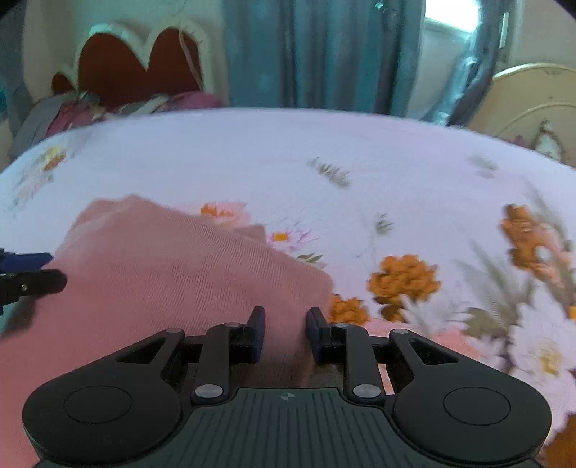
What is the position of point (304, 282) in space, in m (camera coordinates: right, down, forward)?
(0.009, 0.019, 0.154)

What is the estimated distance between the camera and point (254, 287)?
0.150 metres

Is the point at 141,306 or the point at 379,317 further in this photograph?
the point at 379,317

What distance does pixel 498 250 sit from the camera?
7.97 inches

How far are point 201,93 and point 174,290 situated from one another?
1.389m

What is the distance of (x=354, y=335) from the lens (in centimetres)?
9.1

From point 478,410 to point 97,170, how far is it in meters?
0.457

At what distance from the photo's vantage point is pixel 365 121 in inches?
14.18

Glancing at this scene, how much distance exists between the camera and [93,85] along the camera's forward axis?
113.3 centimetres

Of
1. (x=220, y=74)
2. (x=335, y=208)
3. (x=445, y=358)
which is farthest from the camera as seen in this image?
(x=220, y=74)

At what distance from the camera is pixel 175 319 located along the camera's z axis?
13.5 centimetres

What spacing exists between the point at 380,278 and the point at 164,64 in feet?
4.928

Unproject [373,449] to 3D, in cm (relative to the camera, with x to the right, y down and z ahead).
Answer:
(1.7, 3.9, 4.0)

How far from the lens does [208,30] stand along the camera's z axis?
937 millimetres

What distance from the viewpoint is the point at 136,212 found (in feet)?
0.621

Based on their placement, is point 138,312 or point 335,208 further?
point 335,208

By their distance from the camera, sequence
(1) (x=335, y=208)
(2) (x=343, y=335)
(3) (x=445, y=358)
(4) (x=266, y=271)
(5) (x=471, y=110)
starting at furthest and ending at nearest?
(5) (x=471, y=110) → (1) (x=335, y=208) → (4) (x=266, y=271) → (2) (x=343, y=335) → (3) (x=445, y=358)

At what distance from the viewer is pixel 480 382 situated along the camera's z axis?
51 millimetres

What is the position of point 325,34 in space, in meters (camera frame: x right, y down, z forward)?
(0.158, -0.908, 0.864)

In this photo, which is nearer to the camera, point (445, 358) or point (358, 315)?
point (445, 358)

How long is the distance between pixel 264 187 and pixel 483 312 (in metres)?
0.230

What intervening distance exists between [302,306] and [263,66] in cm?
121.8

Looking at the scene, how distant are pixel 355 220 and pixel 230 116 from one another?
28.6cm
